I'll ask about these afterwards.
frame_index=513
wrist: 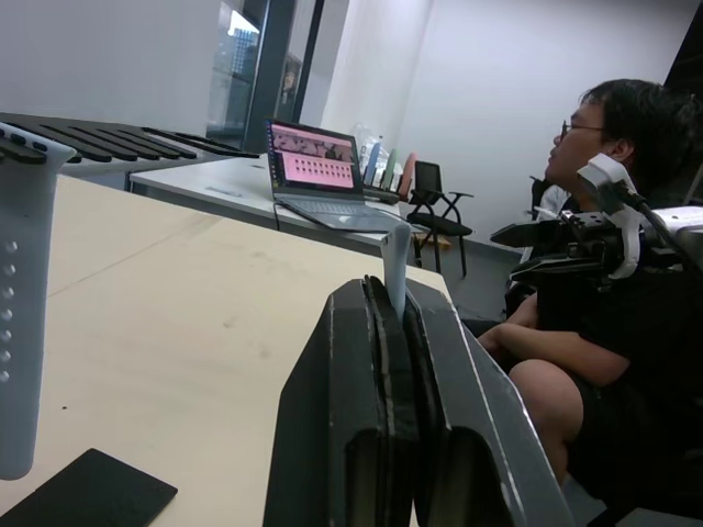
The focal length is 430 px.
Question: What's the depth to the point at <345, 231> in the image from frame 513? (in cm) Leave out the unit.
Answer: 100.4

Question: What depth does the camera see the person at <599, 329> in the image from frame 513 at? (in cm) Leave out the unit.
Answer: 86.8

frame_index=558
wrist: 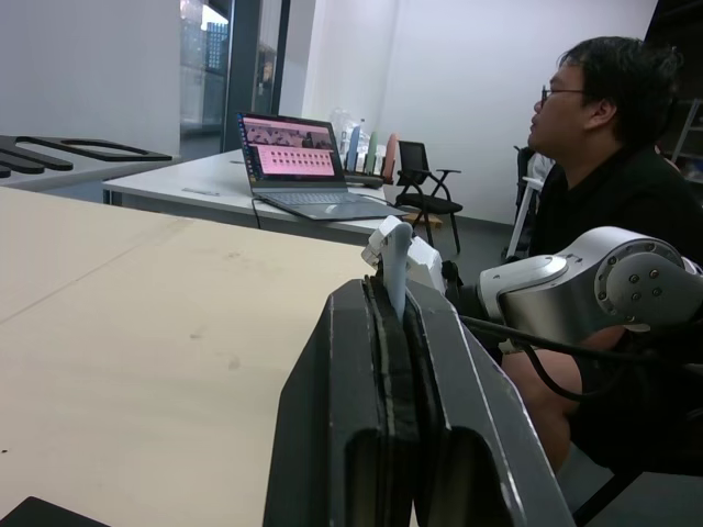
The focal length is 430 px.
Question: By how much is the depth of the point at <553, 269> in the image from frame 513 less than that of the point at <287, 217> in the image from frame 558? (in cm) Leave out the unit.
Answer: 56.6

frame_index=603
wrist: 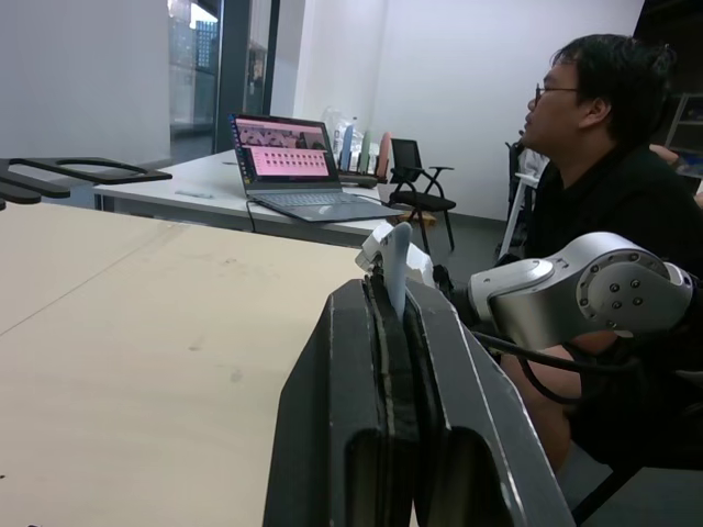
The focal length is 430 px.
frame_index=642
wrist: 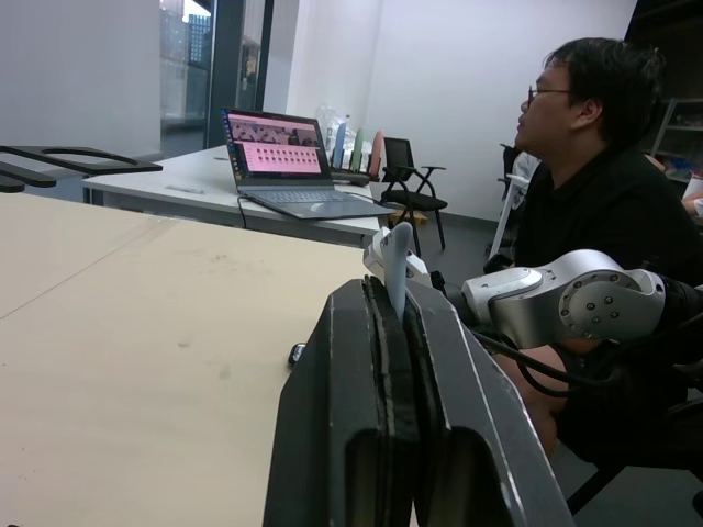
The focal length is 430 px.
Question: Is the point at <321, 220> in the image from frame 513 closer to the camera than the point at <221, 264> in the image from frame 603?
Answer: No.

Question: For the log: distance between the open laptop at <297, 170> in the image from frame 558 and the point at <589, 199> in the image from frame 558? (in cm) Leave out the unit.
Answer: 72.9

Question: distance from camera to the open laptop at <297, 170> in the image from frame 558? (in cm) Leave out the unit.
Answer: 120.3

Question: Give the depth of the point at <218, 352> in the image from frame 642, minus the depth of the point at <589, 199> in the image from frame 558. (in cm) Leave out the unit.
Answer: -52.4

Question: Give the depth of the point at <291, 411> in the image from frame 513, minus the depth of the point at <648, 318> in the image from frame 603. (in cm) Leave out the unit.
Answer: -21.4

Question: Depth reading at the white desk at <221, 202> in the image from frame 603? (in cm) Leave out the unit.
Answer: 101.7

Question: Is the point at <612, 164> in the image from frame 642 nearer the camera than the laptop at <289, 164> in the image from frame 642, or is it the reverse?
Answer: point at <612, 164> in the image from frame 642

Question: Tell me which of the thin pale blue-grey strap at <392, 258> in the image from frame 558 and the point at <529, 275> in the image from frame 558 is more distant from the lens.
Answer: point at <529, 275> in the image from frame 558

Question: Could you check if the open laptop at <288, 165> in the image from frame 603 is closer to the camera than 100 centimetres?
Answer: No.

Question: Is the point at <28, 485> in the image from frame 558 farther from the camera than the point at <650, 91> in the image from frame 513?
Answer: No.

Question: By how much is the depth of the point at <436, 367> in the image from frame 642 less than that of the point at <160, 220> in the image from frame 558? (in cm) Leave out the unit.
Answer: 61.4

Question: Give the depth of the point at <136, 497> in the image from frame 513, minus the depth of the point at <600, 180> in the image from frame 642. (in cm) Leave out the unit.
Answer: -64.2

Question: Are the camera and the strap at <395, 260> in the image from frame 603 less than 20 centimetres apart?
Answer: Yes.

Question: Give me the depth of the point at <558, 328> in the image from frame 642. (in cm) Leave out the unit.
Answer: 31.9

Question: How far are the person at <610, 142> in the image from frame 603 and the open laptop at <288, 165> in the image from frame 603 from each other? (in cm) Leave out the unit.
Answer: 76.6

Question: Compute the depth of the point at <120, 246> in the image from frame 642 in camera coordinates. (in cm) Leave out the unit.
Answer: 54.2

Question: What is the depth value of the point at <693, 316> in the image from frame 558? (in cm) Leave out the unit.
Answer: 27.0

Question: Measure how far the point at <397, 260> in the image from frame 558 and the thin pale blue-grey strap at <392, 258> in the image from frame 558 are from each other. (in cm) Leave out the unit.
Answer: 0.1

